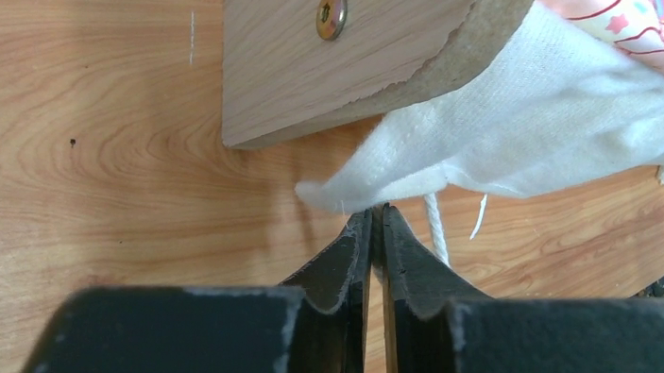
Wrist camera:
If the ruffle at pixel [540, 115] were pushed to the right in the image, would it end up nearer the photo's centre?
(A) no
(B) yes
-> A
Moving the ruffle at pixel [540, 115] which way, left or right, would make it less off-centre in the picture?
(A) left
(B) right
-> A
